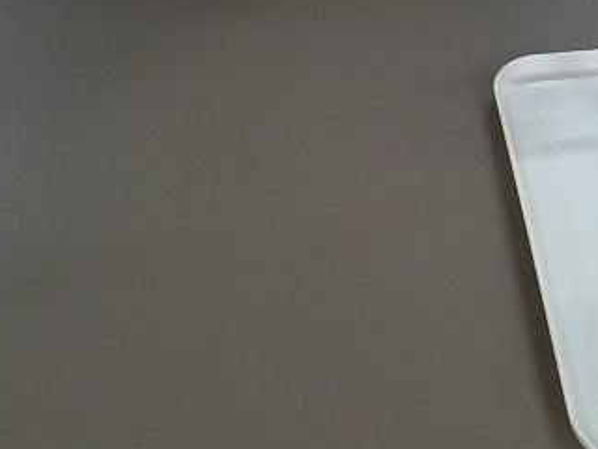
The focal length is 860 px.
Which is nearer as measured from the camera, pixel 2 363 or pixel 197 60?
pixel 2 363

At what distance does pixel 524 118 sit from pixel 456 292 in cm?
15.0

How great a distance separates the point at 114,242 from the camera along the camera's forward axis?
1.789 ft

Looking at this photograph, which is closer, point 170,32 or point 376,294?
point 376,294

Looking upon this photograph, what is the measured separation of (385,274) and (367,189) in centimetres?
6.7

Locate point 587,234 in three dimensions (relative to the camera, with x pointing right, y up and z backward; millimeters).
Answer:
(171, -6, -507)

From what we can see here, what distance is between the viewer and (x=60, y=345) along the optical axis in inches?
19.73

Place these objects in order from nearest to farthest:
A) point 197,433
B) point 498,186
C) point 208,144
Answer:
point 197,433 < point 498,186 < point 208,144

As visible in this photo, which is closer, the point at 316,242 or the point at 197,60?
the point at 316,242

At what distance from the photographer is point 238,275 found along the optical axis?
518 mm

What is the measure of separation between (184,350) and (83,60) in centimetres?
28.3

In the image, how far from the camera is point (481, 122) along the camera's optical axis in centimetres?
57.8

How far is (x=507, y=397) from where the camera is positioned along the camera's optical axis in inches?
17.64

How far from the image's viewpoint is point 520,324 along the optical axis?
47.5 cm

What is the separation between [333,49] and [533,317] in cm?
26.8

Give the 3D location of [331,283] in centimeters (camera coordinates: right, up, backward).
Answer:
(1.9, -3.4, -50.7)

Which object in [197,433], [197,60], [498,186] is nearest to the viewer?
[197,433]

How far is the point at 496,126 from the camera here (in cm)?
57.5

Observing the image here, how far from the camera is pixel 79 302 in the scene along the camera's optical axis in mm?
519

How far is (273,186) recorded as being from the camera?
0.561m

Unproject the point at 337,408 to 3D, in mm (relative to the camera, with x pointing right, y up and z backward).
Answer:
(20, -95, -456)

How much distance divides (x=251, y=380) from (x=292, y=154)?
170 mm

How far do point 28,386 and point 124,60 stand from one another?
0.276m
